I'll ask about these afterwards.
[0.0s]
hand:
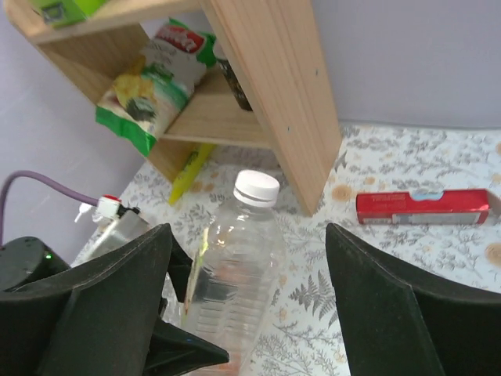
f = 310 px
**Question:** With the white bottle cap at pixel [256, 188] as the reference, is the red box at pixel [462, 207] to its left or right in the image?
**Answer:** right

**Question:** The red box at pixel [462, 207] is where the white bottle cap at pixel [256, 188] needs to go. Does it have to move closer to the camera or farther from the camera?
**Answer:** farther

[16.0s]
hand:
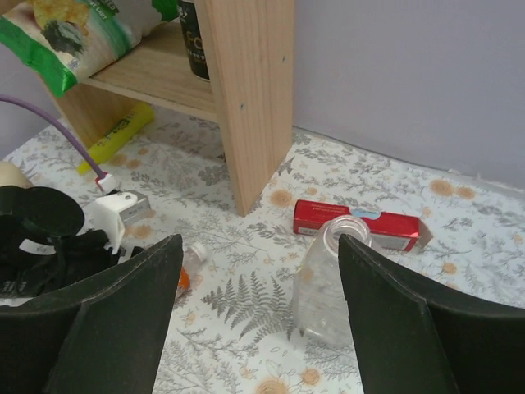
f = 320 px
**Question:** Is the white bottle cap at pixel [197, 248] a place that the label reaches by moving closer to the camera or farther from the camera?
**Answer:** farther

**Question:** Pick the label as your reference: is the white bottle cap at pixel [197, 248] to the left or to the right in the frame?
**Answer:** right

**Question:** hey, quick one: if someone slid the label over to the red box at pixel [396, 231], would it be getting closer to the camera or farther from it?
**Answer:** farther

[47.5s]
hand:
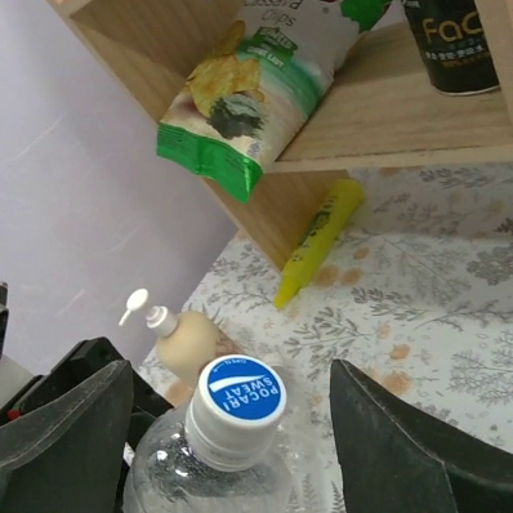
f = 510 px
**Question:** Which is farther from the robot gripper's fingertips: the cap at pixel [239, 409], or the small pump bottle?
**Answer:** small pump bottle

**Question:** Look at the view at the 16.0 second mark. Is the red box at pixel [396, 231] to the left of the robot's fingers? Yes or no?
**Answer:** no

